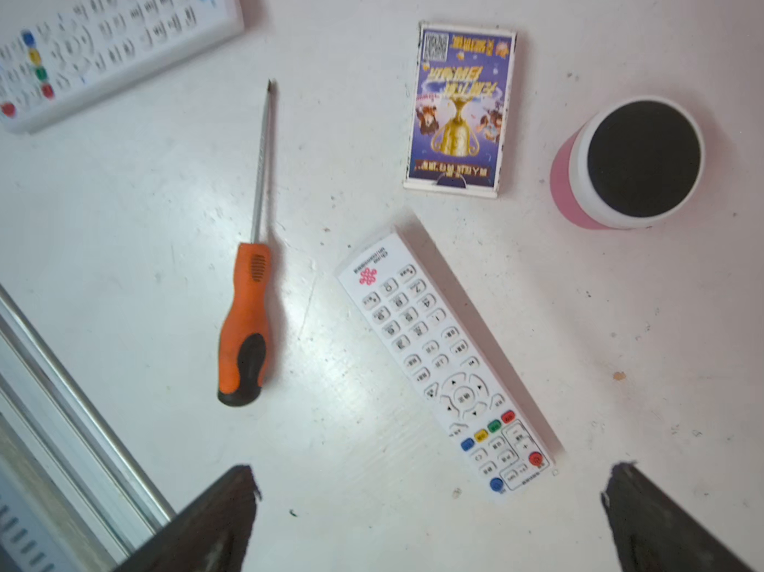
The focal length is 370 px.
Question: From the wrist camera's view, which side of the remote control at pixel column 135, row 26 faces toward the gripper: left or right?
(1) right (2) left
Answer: (1)

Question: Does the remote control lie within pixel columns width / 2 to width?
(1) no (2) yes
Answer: (1)

